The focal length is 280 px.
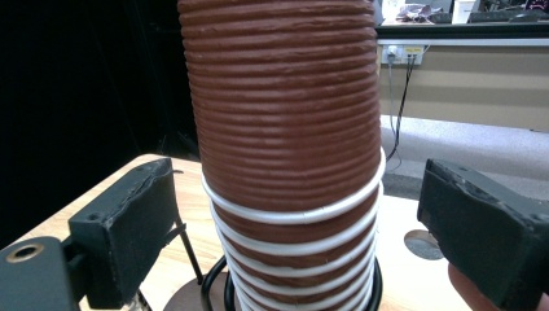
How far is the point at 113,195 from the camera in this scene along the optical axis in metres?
0.072

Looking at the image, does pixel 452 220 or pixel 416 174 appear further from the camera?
pixel 416 174

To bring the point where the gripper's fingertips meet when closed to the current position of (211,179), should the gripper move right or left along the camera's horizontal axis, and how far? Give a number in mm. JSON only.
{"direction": "left", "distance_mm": 35}

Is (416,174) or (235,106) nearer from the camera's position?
(235,106)

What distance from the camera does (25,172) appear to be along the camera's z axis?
96.1 centimetres

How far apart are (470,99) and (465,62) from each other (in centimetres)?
17.1

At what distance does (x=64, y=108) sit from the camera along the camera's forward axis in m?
1.043

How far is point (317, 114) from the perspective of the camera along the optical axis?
0.090m

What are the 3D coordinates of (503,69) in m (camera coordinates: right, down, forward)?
(0.964, -0.360, 1.173)

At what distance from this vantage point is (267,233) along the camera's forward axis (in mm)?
111

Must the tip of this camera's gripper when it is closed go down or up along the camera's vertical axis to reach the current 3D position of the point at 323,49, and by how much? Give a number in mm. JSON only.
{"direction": "up", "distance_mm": 38}

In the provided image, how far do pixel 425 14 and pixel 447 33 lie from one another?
599 millimetres

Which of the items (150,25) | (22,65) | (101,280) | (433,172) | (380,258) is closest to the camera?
(101,280)

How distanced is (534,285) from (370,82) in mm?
70

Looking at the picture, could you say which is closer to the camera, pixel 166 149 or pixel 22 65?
pixel 22 65

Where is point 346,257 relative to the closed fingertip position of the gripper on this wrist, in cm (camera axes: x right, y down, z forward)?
(2.3, 3.8, 0.9)

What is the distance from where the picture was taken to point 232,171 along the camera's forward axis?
10.5 cm

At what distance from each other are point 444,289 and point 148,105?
1409mm

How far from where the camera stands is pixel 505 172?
150.9cm

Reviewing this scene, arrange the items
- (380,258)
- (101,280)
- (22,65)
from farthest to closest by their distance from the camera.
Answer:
1. (22,65)
2. (380,258)
3. (101,280)

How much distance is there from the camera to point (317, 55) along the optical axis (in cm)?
8.4

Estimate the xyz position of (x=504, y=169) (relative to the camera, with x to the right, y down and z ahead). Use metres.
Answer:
(1.272, 0.077, 1.539)

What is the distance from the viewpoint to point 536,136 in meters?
1.805

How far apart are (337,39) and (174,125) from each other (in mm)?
1456

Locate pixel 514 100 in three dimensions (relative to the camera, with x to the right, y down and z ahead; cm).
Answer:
(104.7, -23.7, 121.3)

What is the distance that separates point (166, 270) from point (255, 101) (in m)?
0.332

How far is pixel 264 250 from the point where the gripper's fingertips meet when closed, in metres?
0.035
